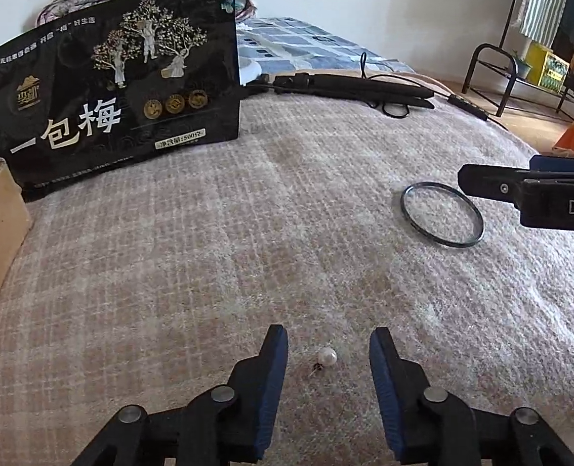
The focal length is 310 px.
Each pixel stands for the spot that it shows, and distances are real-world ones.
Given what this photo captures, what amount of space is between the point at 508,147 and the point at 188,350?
41.7cm

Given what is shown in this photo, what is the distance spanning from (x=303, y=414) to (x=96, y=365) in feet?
0.35

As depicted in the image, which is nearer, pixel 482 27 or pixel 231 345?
pixel 231 345

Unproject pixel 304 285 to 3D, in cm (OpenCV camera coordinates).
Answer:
(0.9, 2.8, 16.8)

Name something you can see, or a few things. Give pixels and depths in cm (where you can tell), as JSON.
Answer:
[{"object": "small white pearl earring", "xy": [326, 357], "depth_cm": 13.5}, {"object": "black snack bag", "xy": [121, 89], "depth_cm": 21.7}, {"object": "bangle", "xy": [443, 214]}, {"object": "pink checked blanket", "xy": [243, 251], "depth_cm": 18.5}]

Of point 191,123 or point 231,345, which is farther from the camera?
point 191,123

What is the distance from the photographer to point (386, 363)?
9.0cm

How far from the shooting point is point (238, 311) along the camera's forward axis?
0.16 meters

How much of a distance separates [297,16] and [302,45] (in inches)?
31.76

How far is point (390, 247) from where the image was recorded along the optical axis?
0.620 feet

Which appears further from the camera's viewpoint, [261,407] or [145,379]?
[145,379]

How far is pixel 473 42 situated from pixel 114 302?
2.32 metres

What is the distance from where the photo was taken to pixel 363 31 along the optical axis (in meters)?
1.41

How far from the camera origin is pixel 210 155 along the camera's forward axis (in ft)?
0.86

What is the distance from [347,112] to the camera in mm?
336

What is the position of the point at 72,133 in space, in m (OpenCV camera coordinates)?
(-0.185, -0.087, 0.210)

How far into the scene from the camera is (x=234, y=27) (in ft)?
0.73

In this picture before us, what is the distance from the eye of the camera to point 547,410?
0.10 metres
